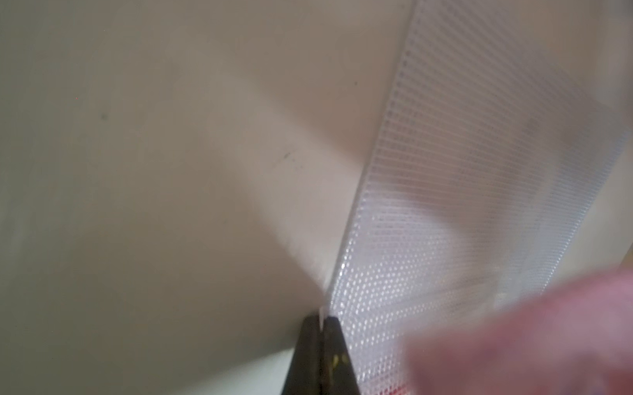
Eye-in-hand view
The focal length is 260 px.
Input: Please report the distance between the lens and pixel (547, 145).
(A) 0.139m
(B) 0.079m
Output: A
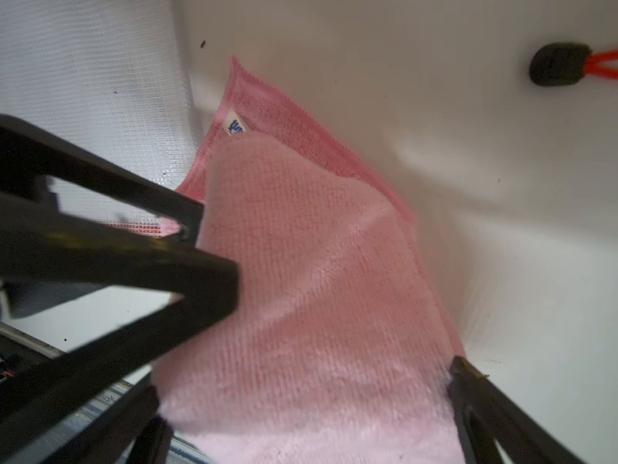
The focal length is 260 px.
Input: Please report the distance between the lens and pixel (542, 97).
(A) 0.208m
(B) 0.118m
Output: B
